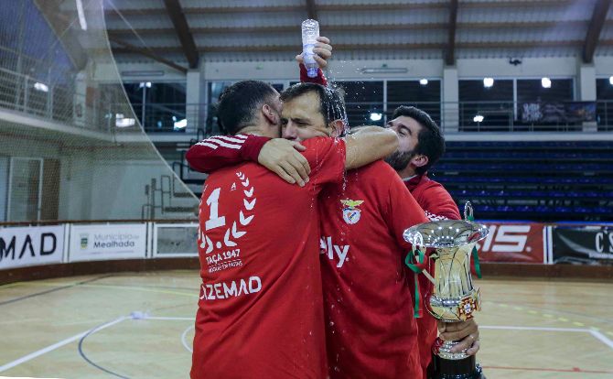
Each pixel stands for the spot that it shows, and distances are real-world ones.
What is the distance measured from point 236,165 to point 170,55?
1476 centimetres

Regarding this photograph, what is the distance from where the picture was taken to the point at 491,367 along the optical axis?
3.78 metres

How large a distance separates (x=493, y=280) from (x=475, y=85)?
731cm

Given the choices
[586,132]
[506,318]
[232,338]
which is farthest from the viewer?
[586,132]

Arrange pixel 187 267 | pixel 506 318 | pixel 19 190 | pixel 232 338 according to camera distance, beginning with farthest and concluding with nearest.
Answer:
pixel 187 267 > pixel 19 190 > pixel 506 318 > pixel 232 338

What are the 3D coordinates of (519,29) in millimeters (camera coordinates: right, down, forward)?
(5565, -4177, 13391)

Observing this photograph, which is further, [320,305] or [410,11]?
[410,11]

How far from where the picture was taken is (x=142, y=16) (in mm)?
13789

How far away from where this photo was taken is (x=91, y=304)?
6.35m

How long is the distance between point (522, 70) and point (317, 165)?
14.5m

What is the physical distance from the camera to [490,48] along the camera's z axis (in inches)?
548

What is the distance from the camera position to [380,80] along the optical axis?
14367mm

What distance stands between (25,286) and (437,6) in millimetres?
11011

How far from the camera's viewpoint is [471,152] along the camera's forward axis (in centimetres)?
1280

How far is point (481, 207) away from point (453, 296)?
11.1 metres

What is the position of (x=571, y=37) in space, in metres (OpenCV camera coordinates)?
(6.98, -3.99, 13.49)

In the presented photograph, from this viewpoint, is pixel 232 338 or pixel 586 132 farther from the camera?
pixel 586 132

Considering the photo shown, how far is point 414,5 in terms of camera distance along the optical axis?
13.0 meters

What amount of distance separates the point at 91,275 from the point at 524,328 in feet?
23.5

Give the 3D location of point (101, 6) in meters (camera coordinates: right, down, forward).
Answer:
(-2.76, -2.45, 6.87)

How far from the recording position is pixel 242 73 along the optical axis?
14.8 meters

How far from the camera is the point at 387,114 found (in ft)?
42.0

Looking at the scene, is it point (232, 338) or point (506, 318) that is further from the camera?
point (506, 318)
